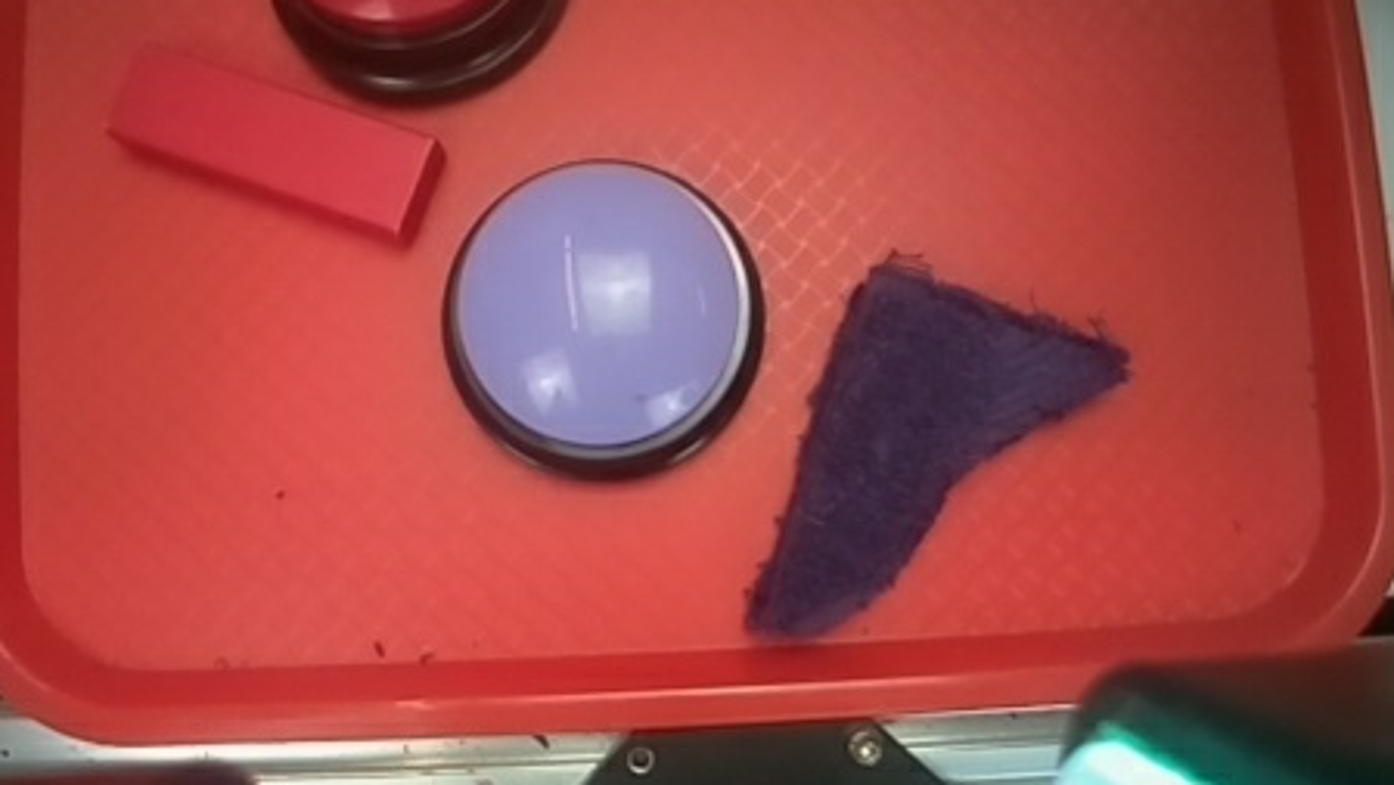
1. Determine the physical width of the purple button. Report lengths in cm. Tell me briefly.
In reality, the purple button is 8 cm wide.
2. At what distance from the camera does the rag appear in cm? Answer in a sentence.
From where the picture was taken, the rag is about 28 cm away.
3. How far apart are the rag at (920, 435) and the purple button at (597, 311) in real space, point to point in cm? Answer in a sentence.
The estimated distance from the purple button to the rag is 9 cm.
